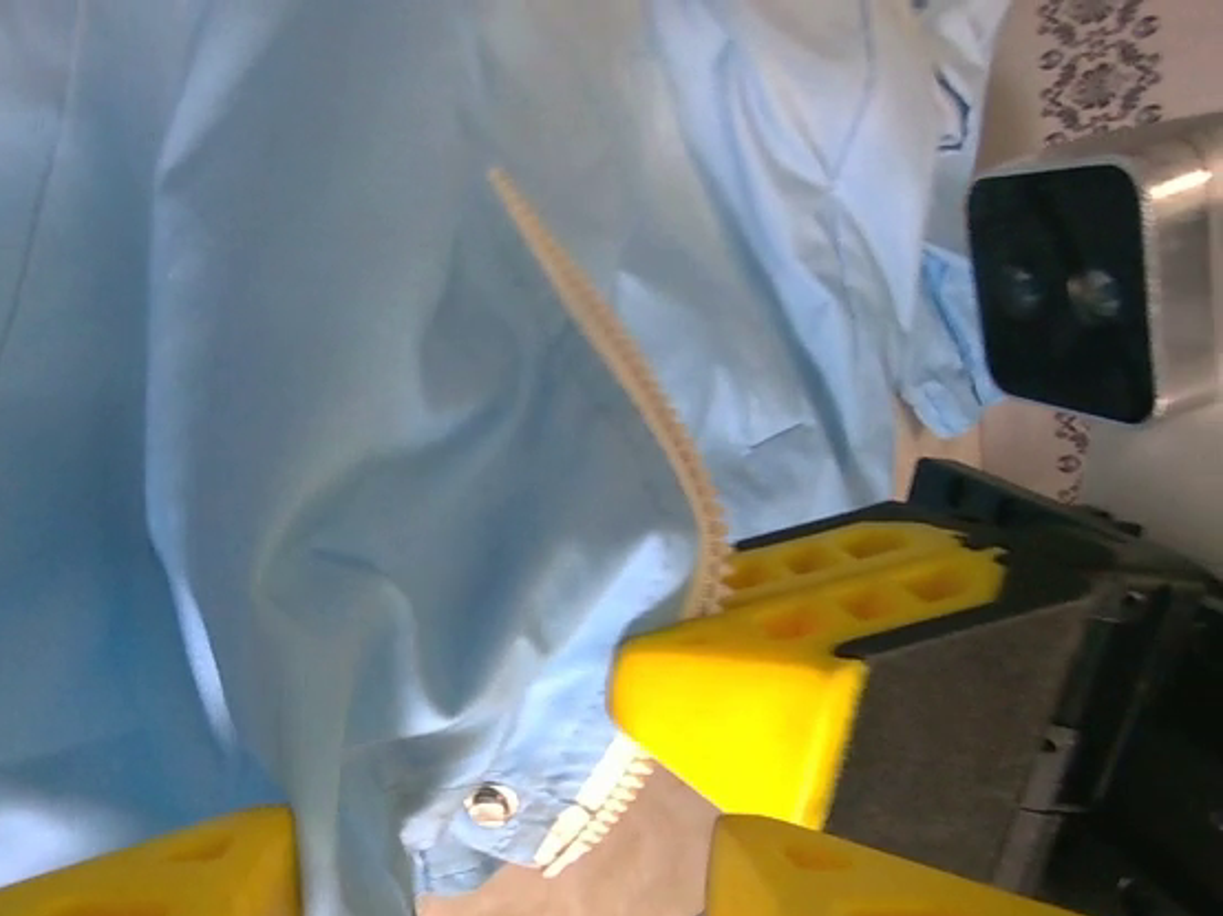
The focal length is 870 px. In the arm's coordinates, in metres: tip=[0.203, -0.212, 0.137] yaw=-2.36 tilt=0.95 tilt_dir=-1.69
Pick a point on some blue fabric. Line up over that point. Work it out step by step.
Blue fabric: pixel (98, 517)
Going straight down, the gripper lands at: (96, 738)
Error right in the picture ~ 0.000 m
Error up in the picture ~ 0.042 m
Picture right, in the arm's axes = (cos(yaw), sin(yaw)) = (cos(-2.36), sin(-2.36)) = (-0.710, -0.704)
Picture up, in the arm's axes = (-sin(yaw), cos(yaw)) = (0.704, -0.710)
Move = error right * picture right + error up * picture up = 0.000 * (-0.710, -0.704) + 0.042 * (0.704, -0.710) = (0.030, -0.030) m
Target = tip + move = (0.203, -0.212) + (0.030, -0.030) = (0.233, -0.242) m
Length of the move = sqrt(0.030**2 + (-0.030)**2) = 0.042 m
Lined up before the move (within 0.02 m)? 0.042 >= 0.02, so no
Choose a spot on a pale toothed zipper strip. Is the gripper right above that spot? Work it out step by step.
Pale toothed zipper strip: pixel (617, 778)
Going straight down, the gripper lands at: (96, 738)
Error right in the picture ~ 0.059 m
Error up in the picture ~ -0.004 m
Picture right, in the arm's axes = (cos(yaw), sin(yaw)) = (cos(-2.36), sin(-2.36)) = (-0.710, -0.704)
Picture up, in the arm's axes = (-sin(yaw), cos(yaw)) = (0.704, -0.710)
Move = error right * picture right + error up * picture up = 0.059 * (-0.710, -0.704) + (-0.004) * (0.704, -0.710) = (-0.045, -0.039) m
Target = tip + move = (0.203, -0.212) + (-0.045, -0.039) = (0.158, -0.251) m
Length of the move = sqrt((-0.045)**2 + (-0.039)**2) = 0.060 m
Lined up (within 0.02 m)? 0.060 >= 0.02, so no
